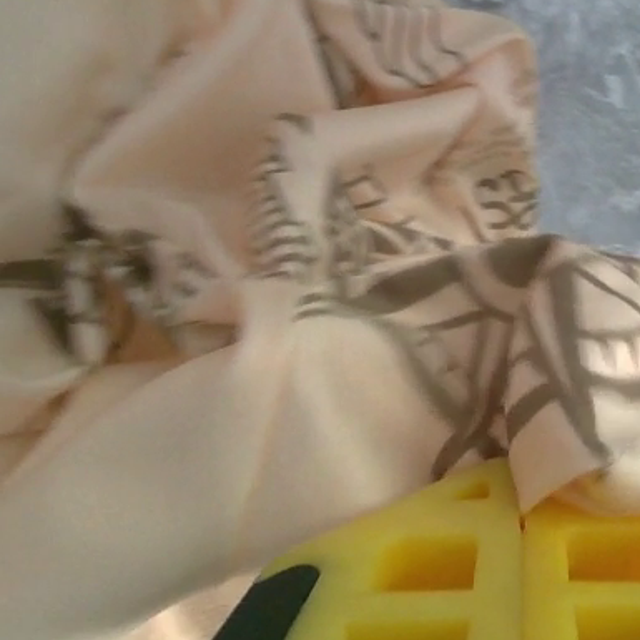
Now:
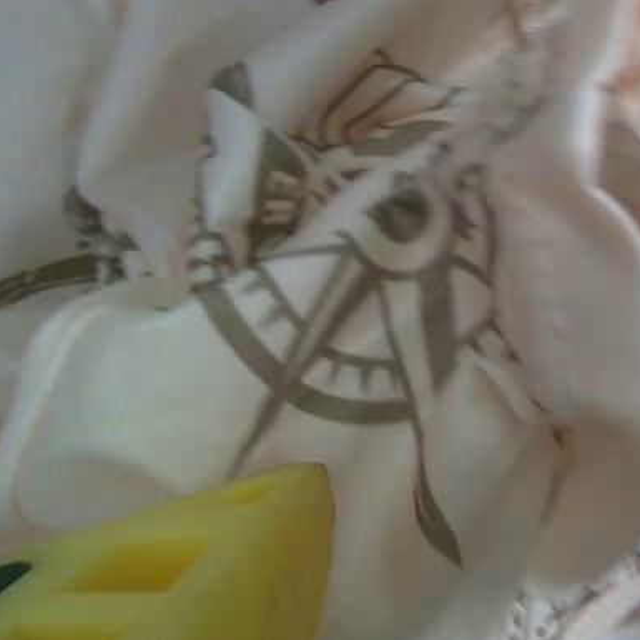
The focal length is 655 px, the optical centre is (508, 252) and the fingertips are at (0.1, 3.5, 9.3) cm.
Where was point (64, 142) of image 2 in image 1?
[62, 134]
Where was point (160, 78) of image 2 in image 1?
[195, 115]
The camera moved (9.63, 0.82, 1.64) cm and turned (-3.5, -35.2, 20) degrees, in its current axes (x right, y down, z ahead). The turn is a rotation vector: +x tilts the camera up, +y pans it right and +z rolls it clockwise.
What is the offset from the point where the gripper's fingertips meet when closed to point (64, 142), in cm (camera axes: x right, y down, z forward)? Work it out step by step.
Match in image 1: (62, 134)
Lens distortion: small
With the camera's turn undone = (62, 134) rotated by (3.5, 35.2, -20) degrees = (495, 186)
Disparity in x = 495 - 64 = 431 px
Pixels from centre = 495 - 508 = -13 px
Depth = (focal length * move right - pixels from centre * move ahead) / disparity = (655 * 9.63 - (-13) * 1.64) / 431 = (6307.65 - (-21.32)) / 431 = 6328.97 / 431 = 14.7 cm
Right of the camera = (x - centre x) * depth / focal length = (64 - 508) * 14.7 / 655 = -10.0 cm
Down from the camera = (y - centre y) * depth / focal length = (142 - 252) * 14.7 / 655 = -2.5 cm
From the fingertips = (right, down, depth) - fingertips = (-10.0, -2.5, 14.7) - (0.1, 3.5, 9.3) = (-10.1, -6.0, 5.4) cm
Between the fingers? no
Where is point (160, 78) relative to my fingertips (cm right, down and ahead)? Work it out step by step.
Match in image 1: (195, 115)
Lens distortion: small
With the camera's turn undone = (195, 115) rotated by (3.5, 35.2, -20) degrees = (579, 127)
Disparity in x = 579 - 160 = 419 px
Pixels from centre = 579 - 508 = 71 px
Depth = (focal length * move right - pixels from centre * move ahead) / disparity = (655 * 9.63 - 71 * 1.64) / 419 = (6307.65 - 116.44) / 419 = 6191.21 / 419 = 14.8 cm
Right of the camera ≈ -8.0 cm
Down from the camera ≈ -4.0 cm
From the fingertips = (right, down, depth) - fingertips = (-8.0, -4.0, 14.8) - (0.1, 3.5, 9.3) = (-8.1, -7.5, 5.5) cm
Between the fingers? no
